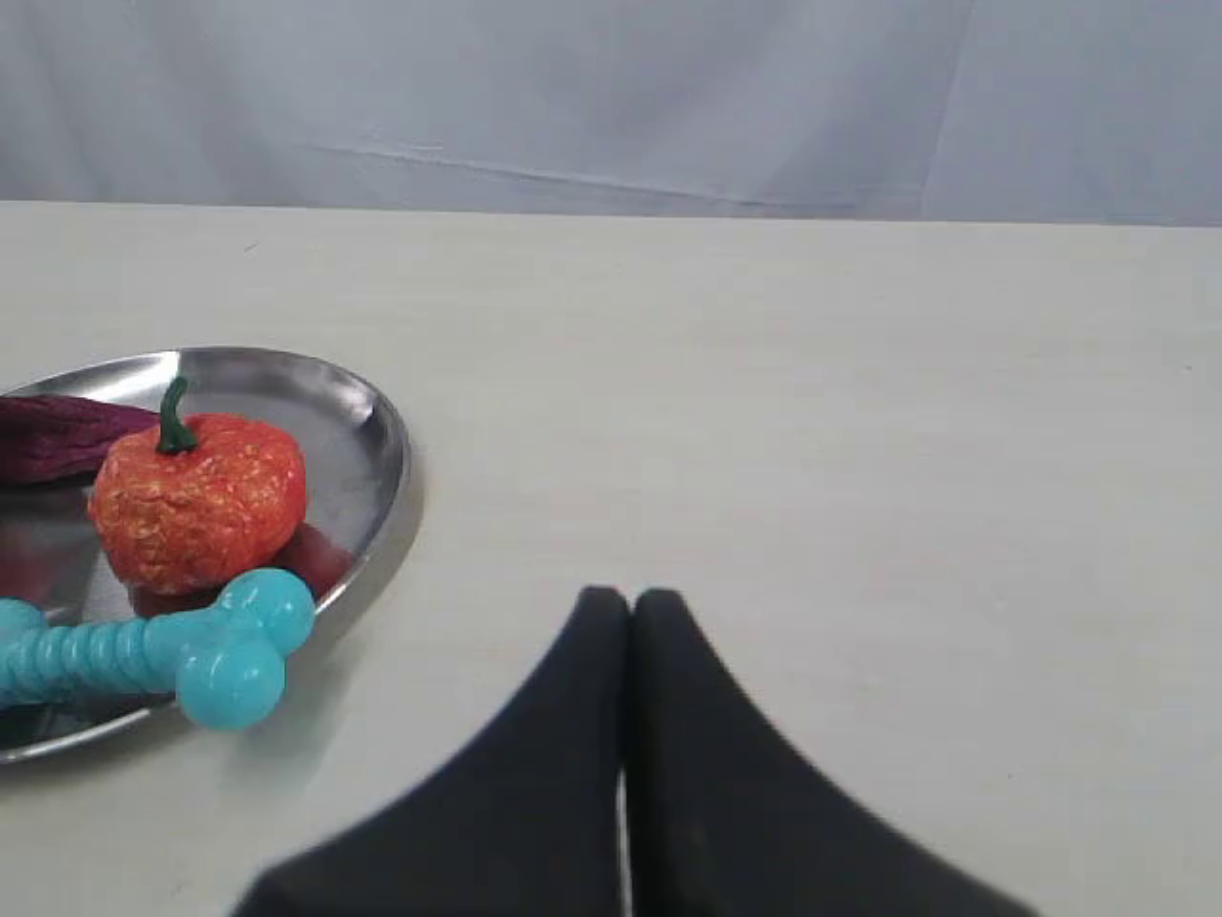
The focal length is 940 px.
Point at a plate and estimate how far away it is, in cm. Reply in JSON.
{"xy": [350, 430], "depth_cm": 45.8}
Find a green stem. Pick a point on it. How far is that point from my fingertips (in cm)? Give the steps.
Where the fingertips would meet: pixel (621, 685), depth ≈ 12.0 cm
Green stem: pixel (176, 438), depth ≈ 37.0 cm
Ahead = object depth − fingertip depth = 37.0 − 12.0 = 25.0 cm
Right of the fingertips ≈ -17.1 cm
Down from the fingertips ≈ -2.7 cm
Straight-line distance = √(ahead² + right² + down²) = √(25.0² + (-17.1)² + (-2.7)²) = 30.4 cm
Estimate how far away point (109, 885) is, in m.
0.282
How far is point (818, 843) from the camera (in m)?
0.064
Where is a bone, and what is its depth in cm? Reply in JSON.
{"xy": [218, 654], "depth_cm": 29.4}
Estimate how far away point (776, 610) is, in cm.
35.8
